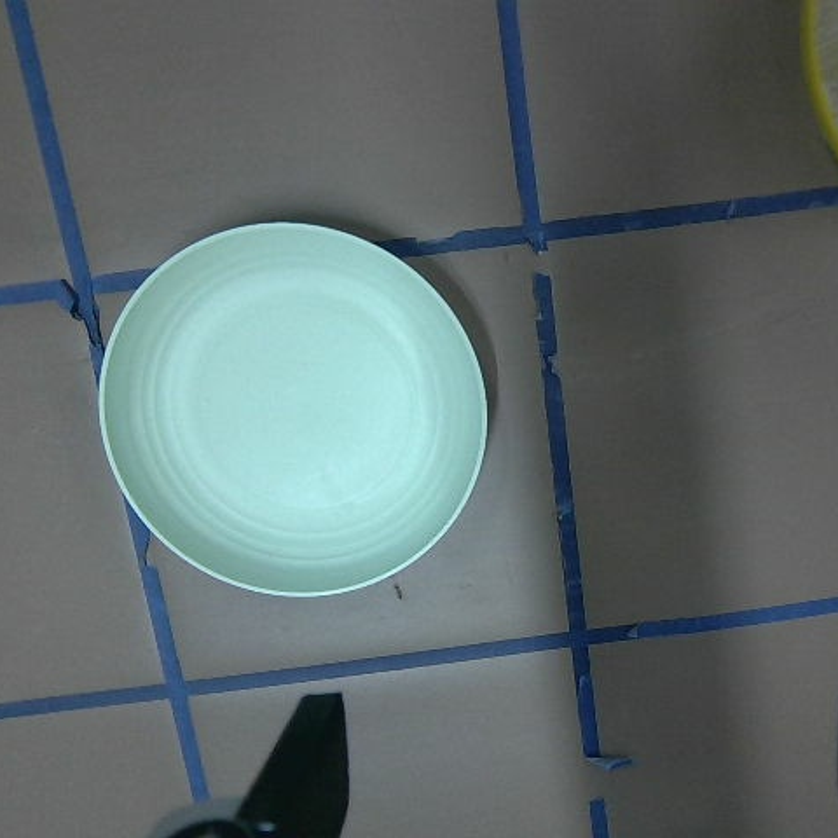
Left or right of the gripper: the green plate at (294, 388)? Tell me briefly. left
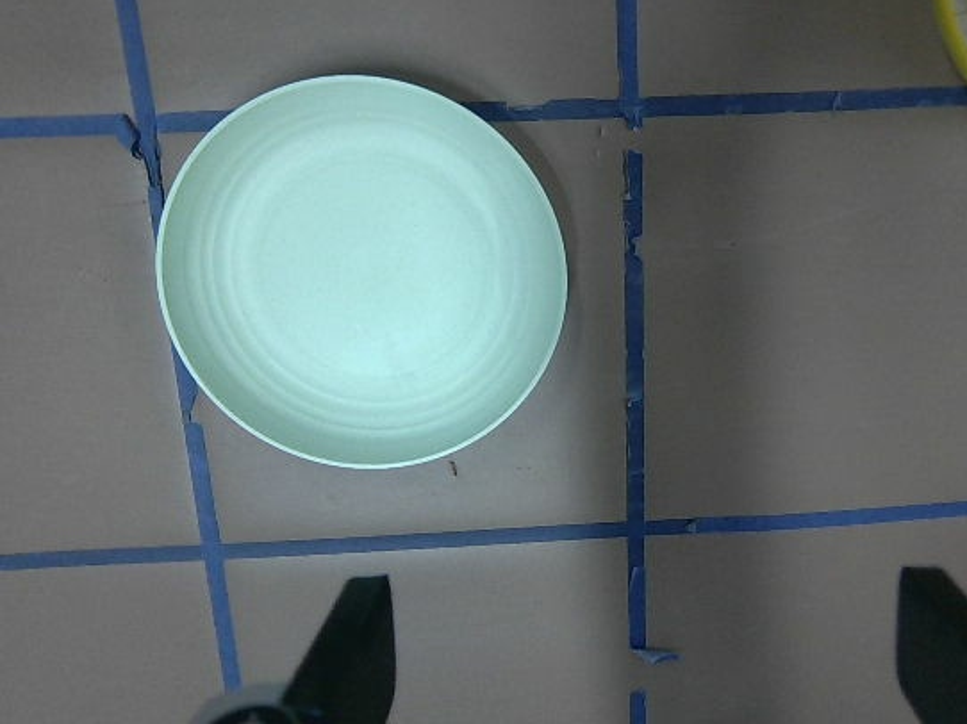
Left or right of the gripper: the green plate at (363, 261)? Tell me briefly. left
